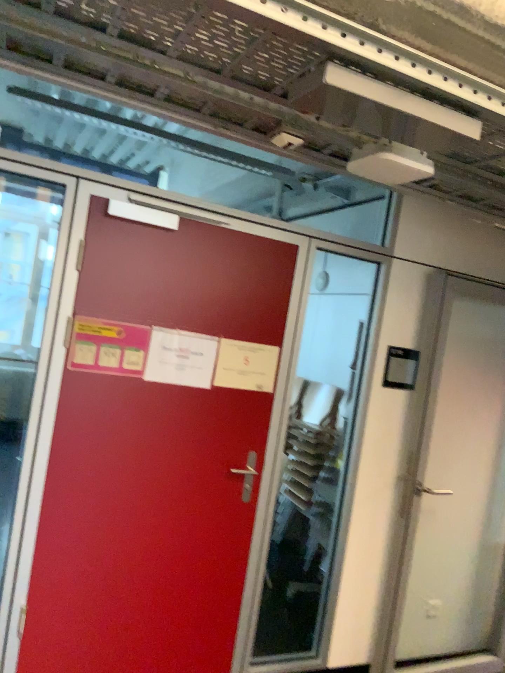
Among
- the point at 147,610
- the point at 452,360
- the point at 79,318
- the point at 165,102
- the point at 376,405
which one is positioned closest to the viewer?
the point at 165,102

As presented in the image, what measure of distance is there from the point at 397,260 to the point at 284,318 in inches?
27.4

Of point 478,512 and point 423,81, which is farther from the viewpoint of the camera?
point 478,512

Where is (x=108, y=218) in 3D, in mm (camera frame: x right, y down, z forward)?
(-565, -436, 2207)

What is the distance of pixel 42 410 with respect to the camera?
2.15m

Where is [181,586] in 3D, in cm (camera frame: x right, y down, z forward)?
(-30, 111, 242)

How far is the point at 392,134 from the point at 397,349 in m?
1.50

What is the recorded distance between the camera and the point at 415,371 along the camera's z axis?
2791mm

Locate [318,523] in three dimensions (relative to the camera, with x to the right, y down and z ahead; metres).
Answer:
(0.50, 1.45, 4.19)

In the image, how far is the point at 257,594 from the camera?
8.41 feet

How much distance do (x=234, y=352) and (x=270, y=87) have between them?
49.0 inches

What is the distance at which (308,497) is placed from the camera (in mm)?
4398

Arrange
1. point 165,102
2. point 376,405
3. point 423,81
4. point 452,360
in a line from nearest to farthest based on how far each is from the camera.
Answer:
point 423,81 → point 165,102 → point 376,405 → point 452,360

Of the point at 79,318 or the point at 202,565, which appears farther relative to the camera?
the point at 202,565

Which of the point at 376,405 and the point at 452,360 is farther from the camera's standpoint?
the point at 452,360

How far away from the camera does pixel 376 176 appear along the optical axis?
5.98 feet

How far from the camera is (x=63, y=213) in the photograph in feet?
7.07

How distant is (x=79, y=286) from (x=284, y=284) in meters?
0.90

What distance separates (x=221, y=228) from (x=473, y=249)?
1.41m

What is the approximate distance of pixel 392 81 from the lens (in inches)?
51.7

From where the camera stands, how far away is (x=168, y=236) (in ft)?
7.58

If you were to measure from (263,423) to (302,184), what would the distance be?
2.20m

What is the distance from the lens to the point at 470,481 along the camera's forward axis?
10.1 ft
